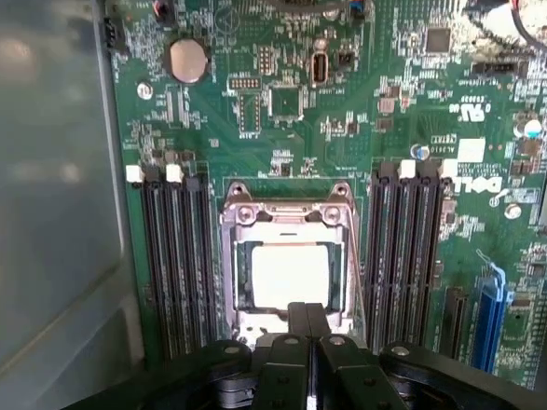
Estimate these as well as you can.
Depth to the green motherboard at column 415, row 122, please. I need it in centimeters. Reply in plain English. Roughly 18.6 cm from the viewpoint.
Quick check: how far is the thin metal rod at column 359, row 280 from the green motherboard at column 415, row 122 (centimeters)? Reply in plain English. That's roughly 9.0 cm.
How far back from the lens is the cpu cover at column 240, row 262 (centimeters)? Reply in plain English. The depth is 20.4 cm.
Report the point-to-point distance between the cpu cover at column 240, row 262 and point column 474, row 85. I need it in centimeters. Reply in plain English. That's roughly 15.1 cm.
